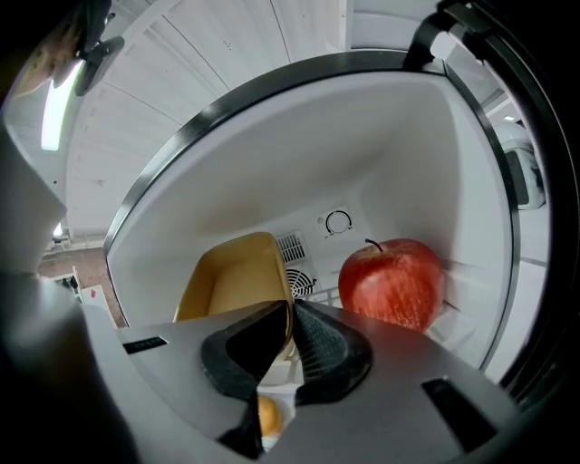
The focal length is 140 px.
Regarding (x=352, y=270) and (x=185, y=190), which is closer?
(x=185, y=190)

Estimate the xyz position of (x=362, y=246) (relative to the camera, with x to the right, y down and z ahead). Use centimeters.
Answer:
(12.7, 2.6, 22.4)

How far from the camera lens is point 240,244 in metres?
0.179

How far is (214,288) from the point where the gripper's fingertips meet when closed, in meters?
0.109

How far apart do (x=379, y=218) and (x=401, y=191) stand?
81 millimetres

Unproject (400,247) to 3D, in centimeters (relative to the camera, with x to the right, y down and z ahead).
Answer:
(7.3, 1.1, 7.7)

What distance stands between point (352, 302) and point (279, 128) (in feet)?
0.364

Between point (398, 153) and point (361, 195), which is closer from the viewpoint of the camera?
point (398, 153)

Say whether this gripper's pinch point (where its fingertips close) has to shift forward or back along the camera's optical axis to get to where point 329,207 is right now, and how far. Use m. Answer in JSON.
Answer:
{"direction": "forward", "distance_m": 0.126}

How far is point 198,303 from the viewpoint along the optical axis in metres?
0.138

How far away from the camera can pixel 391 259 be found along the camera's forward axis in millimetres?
71

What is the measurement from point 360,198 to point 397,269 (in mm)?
178

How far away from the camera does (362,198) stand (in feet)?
0.690

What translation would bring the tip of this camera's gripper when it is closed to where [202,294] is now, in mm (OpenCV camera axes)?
(-104, 25, 39)

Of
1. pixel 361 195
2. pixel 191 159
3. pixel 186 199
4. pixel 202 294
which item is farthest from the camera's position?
pixel 361 195

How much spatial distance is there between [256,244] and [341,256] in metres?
0.150

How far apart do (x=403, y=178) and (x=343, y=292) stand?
0.354 feet

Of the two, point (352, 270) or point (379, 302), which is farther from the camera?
point (352, 270)

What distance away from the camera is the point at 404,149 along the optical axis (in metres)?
0.075

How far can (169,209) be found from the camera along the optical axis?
76 mm

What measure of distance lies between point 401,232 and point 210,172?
0.185 meters

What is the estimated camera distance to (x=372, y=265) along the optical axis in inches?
3.07

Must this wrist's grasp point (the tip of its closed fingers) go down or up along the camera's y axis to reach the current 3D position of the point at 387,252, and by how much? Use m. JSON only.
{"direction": "up", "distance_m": 0.039}

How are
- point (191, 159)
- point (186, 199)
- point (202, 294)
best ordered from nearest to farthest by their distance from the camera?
point (191, 159), point (186, 199), point (202, 294)

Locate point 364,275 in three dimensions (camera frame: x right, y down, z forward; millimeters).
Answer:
(47, 28, 80)

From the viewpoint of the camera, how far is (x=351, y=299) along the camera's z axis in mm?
85

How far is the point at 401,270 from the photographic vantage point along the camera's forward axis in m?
0.064
